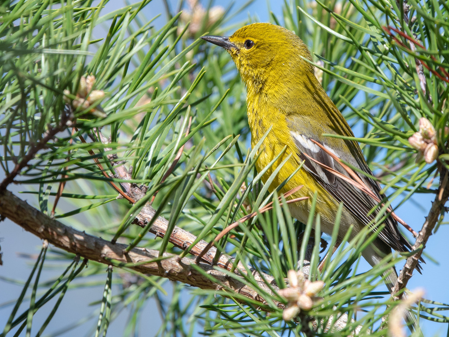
Tell me if the spot at (x=264, y=111) is nearer to the camera than 370 mm.
yes
how far between the spot at (x=398, y=242) and the pine warbler located at (x=297, y=131)
A rough figure will do.
roughly 53 mm
Depth to the spot at (x=398, y=242), please. A rough figure will do.
roughly 227 mm
What's the distance to the pine warbler located at (x=297, y=131) from the camera position? A rough figure will do.
roughly 233 mm
